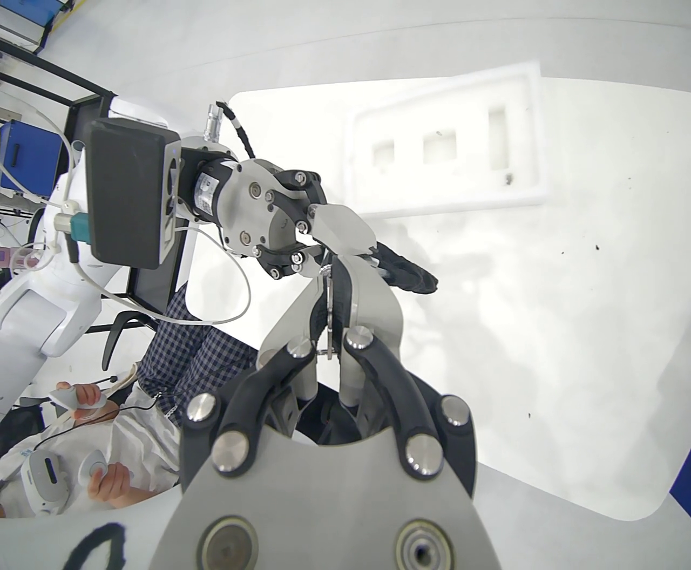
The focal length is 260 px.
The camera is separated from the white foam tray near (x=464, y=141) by 0.390 m.
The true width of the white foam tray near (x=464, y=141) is 0.216 m.
